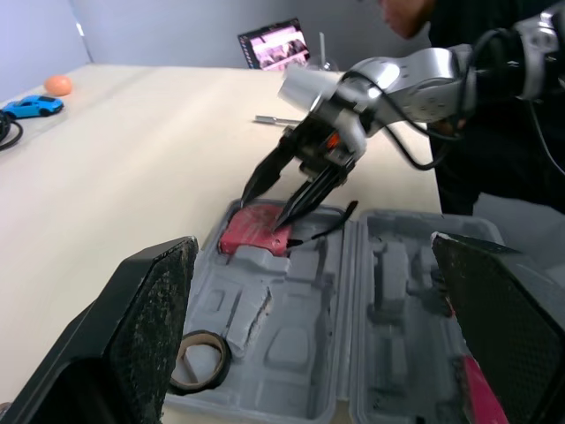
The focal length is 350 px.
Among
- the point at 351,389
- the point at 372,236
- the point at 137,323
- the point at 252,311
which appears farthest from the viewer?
the point at 372,236

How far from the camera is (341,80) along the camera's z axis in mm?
307

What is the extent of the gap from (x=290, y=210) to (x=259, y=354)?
119mm

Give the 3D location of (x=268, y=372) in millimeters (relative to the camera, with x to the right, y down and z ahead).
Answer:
(-9, 105, 222)

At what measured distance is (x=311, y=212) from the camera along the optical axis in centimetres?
30.6

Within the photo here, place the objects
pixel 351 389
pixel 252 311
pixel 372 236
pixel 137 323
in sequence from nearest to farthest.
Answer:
pixel 137 323 < pixel 351 389 < pixel 252 311 < pixel 372 236

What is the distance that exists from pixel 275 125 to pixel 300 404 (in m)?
0.401

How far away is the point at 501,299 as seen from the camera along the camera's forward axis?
7.1 centimetres

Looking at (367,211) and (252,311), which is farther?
(367,211)

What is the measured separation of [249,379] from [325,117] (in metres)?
0.191

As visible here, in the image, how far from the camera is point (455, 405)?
0.200 metres

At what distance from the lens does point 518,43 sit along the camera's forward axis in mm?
284

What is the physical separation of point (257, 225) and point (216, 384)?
13.9cm

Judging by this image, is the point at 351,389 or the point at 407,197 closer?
the point at 351,389

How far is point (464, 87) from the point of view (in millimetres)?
291

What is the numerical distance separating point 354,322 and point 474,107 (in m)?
0.212

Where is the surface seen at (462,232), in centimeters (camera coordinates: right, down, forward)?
(15.7, 2.1, 30.6)

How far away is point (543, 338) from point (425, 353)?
0.188m

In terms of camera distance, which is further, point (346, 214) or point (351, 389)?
point (346, 214)

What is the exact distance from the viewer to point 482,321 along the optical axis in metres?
0.079

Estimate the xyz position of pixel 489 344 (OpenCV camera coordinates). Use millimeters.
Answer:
(45, 30, 76)

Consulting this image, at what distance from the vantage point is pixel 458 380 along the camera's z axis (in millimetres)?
209

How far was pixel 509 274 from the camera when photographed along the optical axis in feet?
0.226
